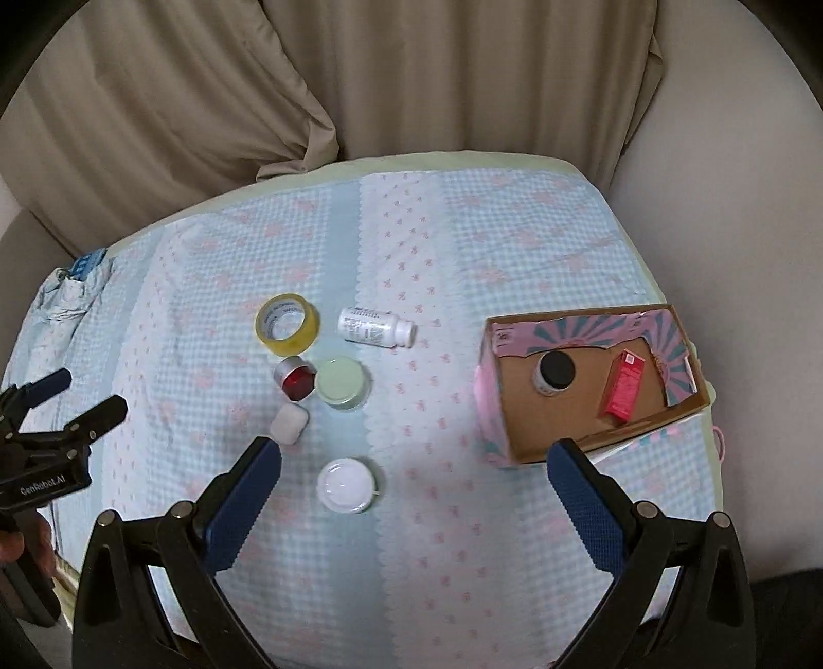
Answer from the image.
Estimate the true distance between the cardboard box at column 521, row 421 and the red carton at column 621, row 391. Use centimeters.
Estimated: 15.3 centimeters.
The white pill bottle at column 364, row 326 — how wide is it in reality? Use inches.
1.9 inches or so.
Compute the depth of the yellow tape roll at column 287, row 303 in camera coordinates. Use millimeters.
It's 480 millimeters away.
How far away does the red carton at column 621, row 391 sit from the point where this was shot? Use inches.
The camera is 14.4 inches from the red carton at column 621, row 391.
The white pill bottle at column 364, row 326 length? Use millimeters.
110 millimeters or so.
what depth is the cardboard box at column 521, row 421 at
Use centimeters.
Looks like 40.0 centimeters.
